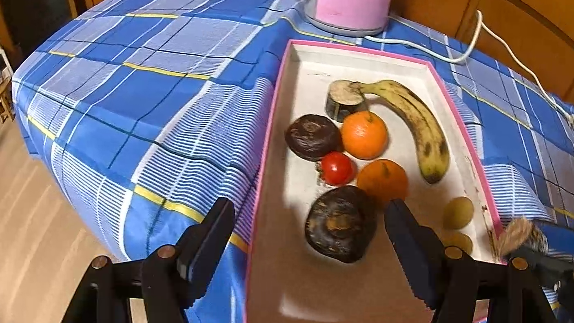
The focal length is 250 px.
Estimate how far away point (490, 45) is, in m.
0.435
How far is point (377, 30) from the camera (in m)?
0.375
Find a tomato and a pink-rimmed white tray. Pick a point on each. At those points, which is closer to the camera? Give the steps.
Tomato: at (336, 168), depth ~ 18.0 cm
Pink-rimmed white tray: at (309, 302), depth ~ 13.3 cm
Depths: 13.3 < 18.0
Closer: pink-rimmed white tray
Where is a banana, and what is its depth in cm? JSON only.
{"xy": [432, 150], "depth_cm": 19.3}
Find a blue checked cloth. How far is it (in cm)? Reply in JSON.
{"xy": [144, 105], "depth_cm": 23.1}
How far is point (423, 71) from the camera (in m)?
0.294
